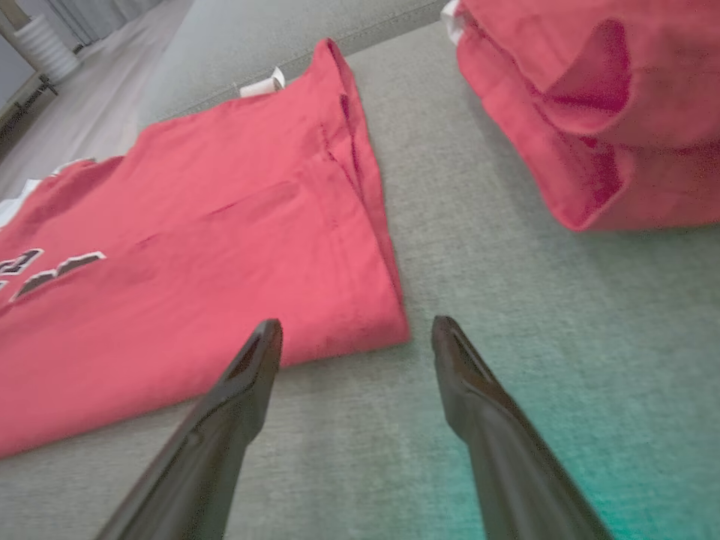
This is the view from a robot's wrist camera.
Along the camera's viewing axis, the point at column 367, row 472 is 10 cm out.
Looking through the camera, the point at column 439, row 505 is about 9 cm away.
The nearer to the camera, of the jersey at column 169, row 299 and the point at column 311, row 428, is the point at column 311, row 428.
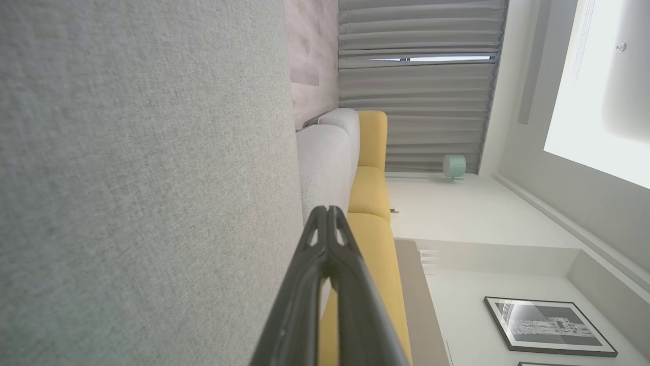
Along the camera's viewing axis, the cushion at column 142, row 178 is 12 cm out.
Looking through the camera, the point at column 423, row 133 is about 349 cm away.
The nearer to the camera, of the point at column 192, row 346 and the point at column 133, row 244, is the point at column 133, row 244.
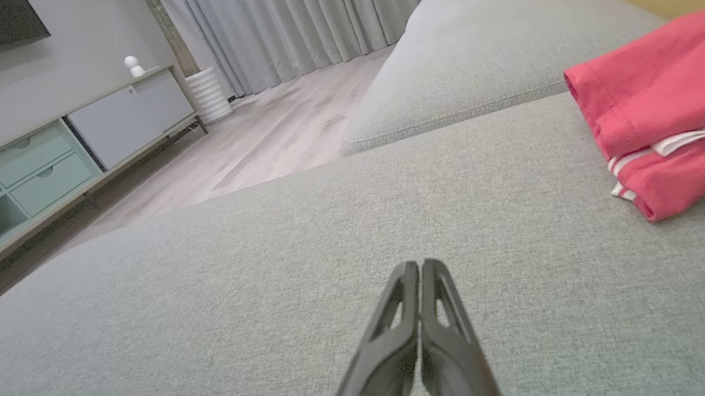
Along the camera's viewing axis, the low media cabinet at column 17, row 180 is 202 cm out.
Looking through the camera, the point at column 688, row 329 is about 15 cm away.
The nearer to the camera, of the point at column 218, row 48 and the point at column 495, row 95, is the point at column 495, row 95.
